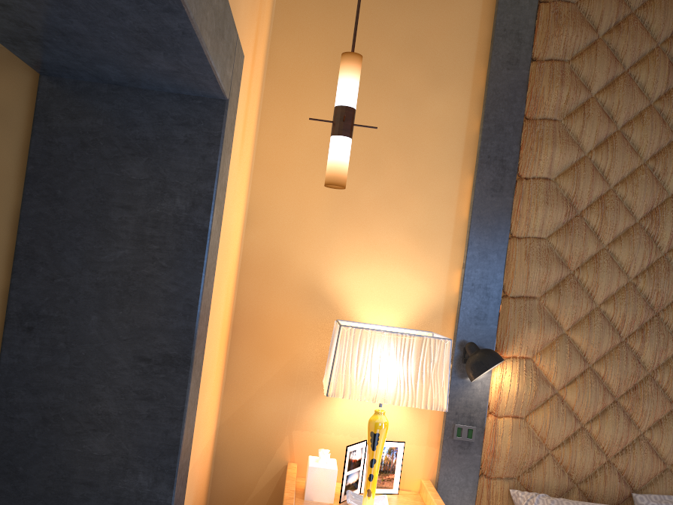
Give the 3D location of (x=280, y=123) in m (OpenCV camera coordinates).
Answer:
(-0.28, -0.64, 3.33)

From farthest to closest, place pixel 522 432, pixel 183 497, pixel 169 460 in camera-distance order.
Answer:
pixel 522 432 → pixel 183 497 → pixel 169 460

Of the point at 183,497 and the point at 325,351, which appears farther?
the point at 325,351

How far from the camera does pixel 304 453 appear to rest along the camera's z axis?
326cm

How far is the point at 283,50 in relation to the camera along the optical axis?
335cm

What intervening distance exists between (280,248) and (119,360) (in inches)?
54.4

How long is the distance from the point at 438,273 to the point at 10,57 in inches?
82.3

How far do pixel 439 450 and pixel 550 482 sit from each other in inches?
21.2

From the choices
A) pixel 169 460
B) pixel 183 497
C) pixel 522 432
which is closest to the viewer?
pixel 169 460

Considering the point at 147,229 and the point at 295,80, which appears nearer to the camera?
the point at 147,229

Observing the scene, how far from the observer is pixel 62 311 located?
2.02m

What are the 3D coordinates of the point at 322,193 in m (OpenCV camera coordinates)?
(-0.07, -0.29, 3.32)

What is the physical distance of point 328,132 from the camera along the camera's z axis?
131 inches

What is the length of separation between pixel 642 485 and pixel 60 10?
3200 mm

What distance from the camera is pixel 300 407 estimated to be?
3.27 metres

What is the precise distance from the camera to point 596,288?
326 centimetres

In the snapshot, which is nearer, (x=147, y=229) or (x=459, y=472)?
(x=147, y=229)

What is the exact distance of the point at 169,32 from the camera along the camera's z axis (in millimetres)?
1542

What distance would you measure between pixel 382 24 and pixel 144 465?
239cm

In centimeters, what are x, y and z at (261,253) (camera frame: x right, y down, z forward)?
(-37, 0, 330)

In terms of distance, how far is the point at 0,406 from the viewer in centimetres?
200

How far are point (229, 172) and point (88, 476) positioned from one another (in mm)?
1186

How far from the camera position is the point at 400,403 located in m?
2.70
